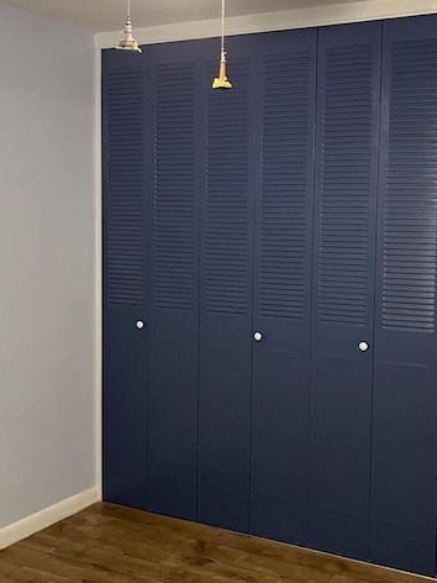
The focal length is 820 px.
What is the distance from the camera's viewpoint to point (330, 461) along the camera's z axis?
351 cm

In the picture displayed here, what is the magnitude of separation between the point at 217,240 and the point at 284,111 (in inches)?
25.3

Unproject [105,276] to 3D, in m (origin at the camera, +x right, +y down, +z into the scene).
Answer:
(-0.56, -0.08, 4.05)

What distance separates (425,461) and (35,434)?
172 centimetres

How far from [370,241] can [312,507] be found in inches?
46.1

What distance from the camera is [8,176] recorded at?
11.5ft

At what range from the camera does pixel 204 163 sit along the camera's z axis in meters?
3.74

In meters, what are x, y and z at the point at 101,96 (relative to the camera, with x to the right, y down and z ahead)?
(-0.57, -0.94, 3.99)

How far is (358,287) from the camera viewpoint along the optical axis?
11.2 feet

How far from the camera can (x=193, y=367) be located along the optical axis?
3835mm

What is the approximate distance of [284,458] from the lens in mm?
3614

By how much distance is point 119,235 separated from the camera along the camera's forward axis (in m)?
4.00

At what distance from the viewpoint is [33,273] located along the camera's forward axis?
3690mm

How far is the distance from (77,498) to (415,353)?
1.80 meters

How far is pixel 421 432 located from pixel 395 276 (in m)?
0.64

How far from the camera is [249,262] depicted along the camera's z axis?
366 centimetres

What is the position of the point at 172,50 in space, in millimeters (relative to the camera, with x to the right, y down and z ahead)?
(-214, -1114, 3792)

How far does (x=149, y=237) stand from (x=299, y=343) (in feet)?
2.96
